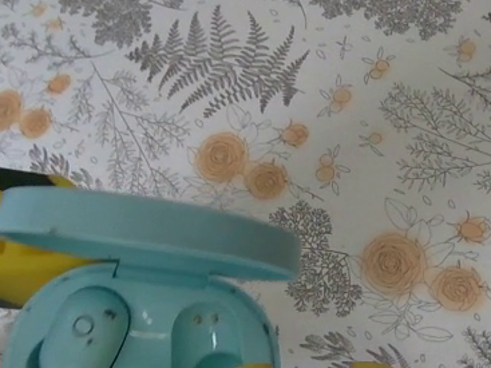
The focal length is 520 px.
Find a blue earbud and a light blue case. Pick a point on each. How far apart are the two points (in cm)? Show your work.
Blue earbud: pixel (84, 337), depth ≈ 10.9 cm
Light blue case: pixel (145, 317), depth ≈ 11.4 cm
Gap in the image plane ≈ 1.2 cm
Depth gap = 11.4 − 10.9 = 0.5 cm
Total distance = √(gap in the image plane² + depth gap²) = √(1.2² + 0.5²) = 1.3 cm
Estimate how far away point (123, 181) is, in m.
0.40
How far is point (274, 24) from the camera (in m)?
0.42
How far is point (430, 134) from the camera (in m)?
0.36
